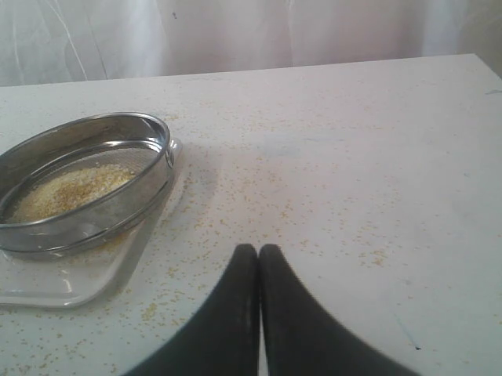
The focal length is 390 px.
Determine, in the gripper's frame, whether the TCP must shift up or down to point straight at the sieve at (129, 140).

down

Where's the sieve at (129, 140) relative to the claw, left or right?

left

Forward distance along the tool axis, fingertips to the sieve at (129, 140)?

about 15.4 in

